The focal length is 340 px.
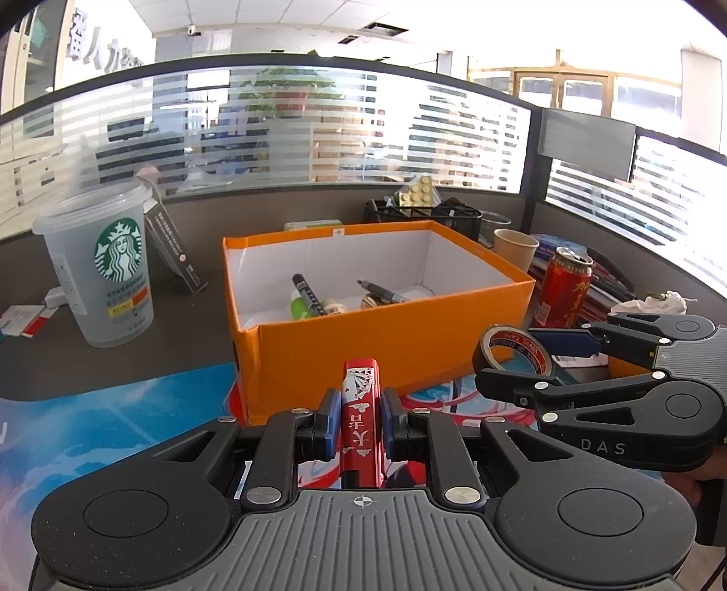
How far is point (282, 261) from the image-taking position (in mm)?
404

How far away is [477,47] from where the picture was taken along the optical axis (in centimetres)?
383.4

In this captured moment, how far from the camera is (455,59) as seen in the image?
171.77 inches

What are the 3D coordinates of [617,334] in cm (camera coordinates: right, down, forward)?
(16.2, 1.3, 17.4)

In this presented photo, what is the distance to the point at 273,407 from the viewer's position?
25.4 cm

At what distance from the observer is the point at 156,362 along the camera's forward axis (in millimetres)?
326

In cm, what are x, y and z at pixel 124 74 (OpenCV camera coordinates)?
(-36.0, -35.8, 31.1)

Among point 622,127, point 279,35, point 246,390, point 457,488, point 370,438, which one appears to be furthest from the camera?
point 279,35

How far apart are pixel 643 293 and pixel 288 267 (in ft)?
2.008

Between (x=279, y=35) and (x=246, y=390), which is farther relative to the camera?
(x=279, y=35)

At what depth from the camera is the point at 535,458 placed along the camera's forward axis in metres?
0.074

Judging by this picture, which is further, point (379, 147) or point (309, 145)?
point (379, 147)

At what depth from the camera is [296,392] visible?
0.256m

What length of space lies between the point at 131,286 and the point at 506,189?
28.69 inches

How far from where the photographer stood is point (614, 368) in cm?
32.9

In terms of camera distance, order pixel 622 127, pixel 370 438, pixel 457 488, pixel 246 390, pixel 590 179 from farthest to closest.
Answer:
pixel 590 179
pixel 622 127
pixel 246 390
pixel 370 438
pixel 457 488

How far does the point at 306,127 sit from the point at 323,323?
1.290ft

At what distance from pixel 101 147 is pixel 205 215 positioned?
222 mm

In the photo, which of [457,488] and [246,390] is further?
[246,390]

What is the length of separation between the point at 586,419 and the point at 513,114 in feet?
2.297

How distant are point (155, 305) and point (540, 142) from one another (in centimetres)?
82.8

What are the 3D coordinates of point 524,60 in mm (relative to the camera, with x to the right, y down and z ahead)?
(2291, -3645, 3472)

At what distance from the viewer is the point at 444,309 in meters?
0.275
